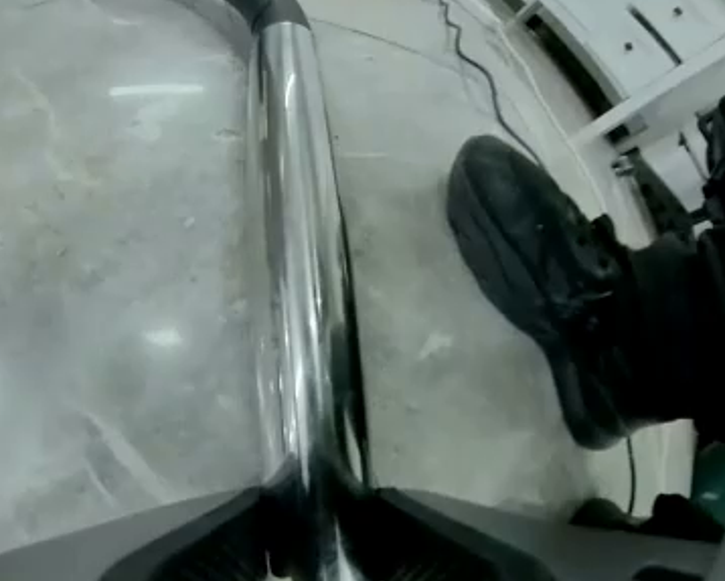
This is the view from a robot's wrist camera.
From the camera's point of view, which is nearer: the point at (128,247) or the point at (468,266)? Answer: point at (128,247)
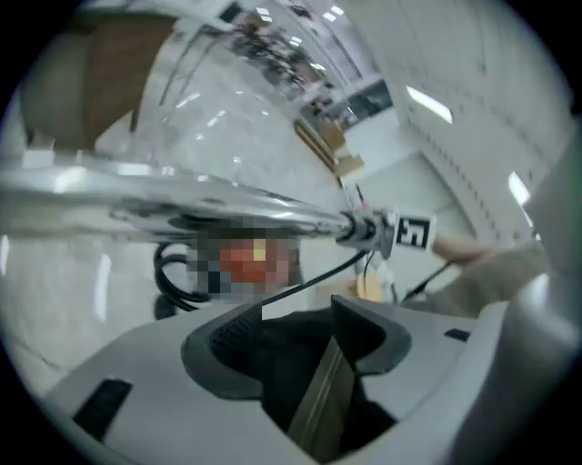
From the camera's point of view, which is nearer: the point at (316,189) or the point at (256,122)? Answer: point at (256,122)
